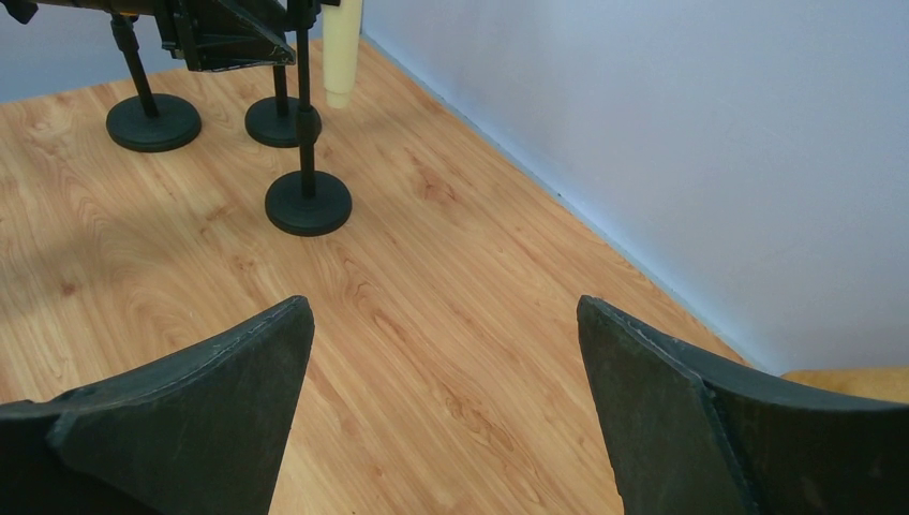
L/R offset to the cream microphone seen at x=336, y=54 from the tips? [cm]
9.9 cm left
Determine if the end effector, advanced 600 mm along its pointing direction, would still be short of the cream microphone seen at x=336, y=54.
no
